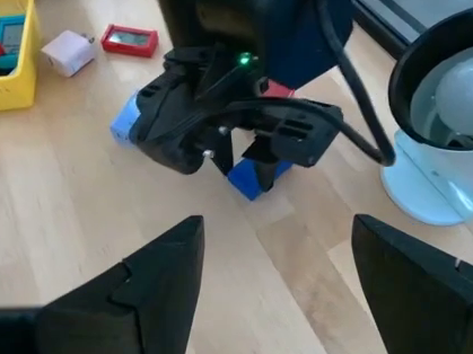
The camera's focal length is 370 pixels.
Q: Looking down the gripper's axis, how far ahead of the tips is the blue block at (122, 121)?
A: about 270 mm
Q: In image terms, is the blue block at (122, 121) left of the end effector?
A: yes
